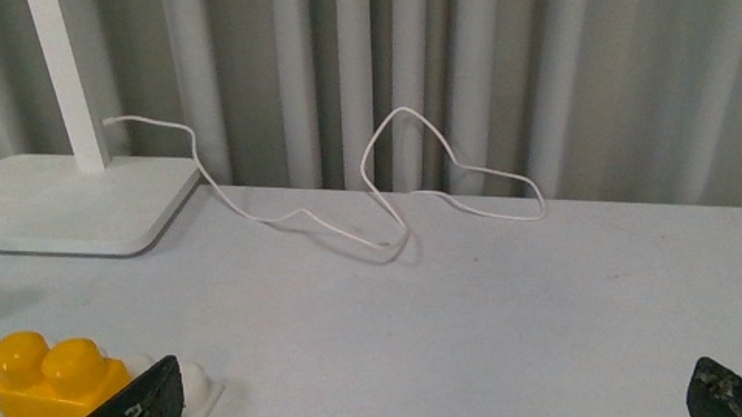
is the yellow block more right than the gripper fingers no
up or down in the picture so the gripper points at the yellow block Nudge it down.
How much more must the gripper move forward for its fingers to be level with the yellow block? Looks like 14.4 centimeters.
